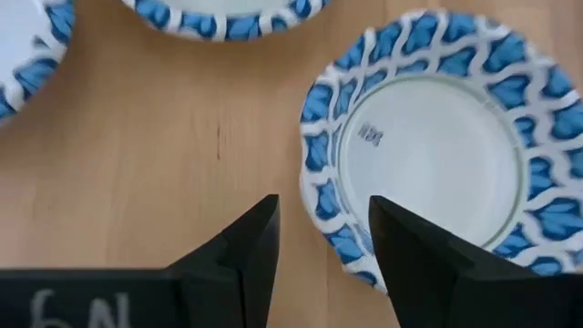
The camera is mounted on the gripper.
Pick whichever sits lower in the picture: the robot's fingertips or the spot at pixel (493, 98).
the robot's fingertips
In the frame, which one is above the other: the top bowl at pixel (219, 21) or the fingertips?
the top bowl at pixel (219, 21)
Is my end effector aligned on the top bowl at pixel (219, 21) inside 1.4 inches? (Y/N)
N
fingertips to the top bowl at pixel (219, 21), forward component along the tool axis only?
3.6 inches
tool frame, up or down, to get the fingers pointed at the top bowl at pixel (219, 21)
up
